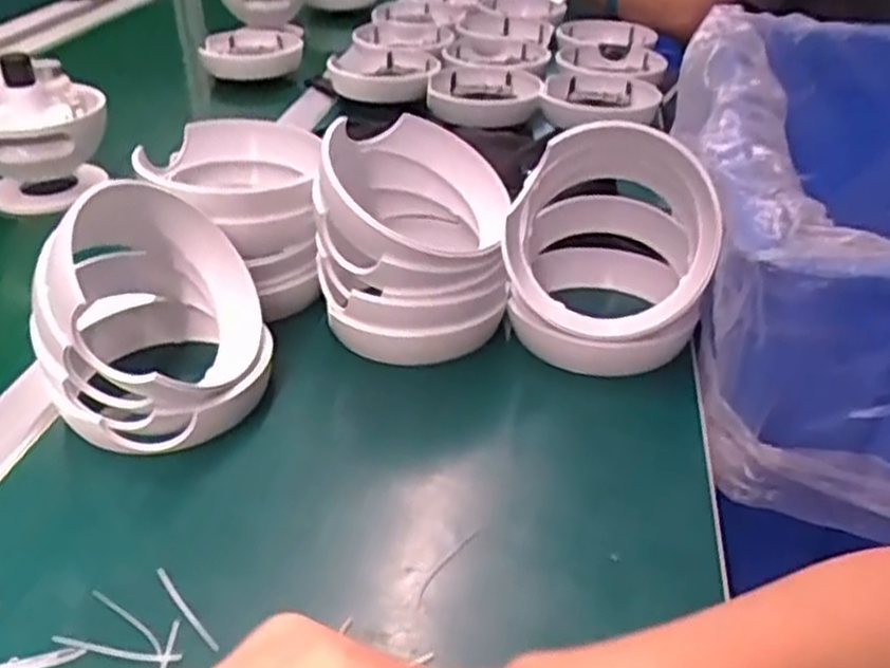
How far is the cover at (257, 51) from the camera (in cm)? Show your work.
Opposite edges: (197, 53), (303, 53)
Physical span ≈ 12.4 cm
Span in pixels = 303 − 197 = 106 px
Focal length ≈ 830 px
Depth = focal length × physical span ÷ span in pixels = 830 × 12.4 ÷ 106 = 97.1 cm
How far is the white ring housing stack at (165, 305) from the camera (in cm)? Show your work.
Opposite edges: (151, 183), (151, 455)
Physical span ≈ 14.2 cm
Span in pixels = 455 − 183 = 272 px
Depth = focal length × physical span ÷ span in pixels = 830 × 14.2 ÷ 272 = 43.3 cm
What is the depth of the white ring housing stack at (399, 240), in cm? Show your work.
Opposite edges: (408, 113), (408, 366)
Physical span ≈ 15.3 cm
Span in pixels = 366 − 113 = 253 px
Depth = focal length × physical span ÷ span in pixels = 830 × 15.3 ÷ 253 = 50.2 cm
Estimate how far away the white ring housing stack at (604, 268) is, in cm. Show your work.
Opposite edges: (612, 120), (612, 377)
Physical span ≈ 15.1 cm
Span in pixels = 377 − 120 = 257 px
Depth = focal length × physical span ÷ span in pixels = 830 × 15.1 ÷ 257 = 48.8 cm
